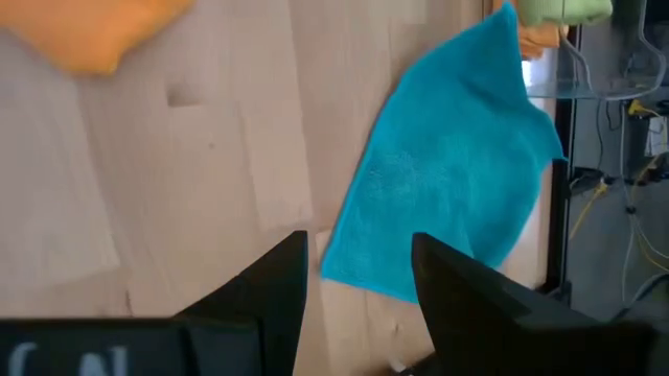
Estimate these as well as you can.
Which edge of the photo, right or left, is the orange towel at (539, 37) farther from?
left
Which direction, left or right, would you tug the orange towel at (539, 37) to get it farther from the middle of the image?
right
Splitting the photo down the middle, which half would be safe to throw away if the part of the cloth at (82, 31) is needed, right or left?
right
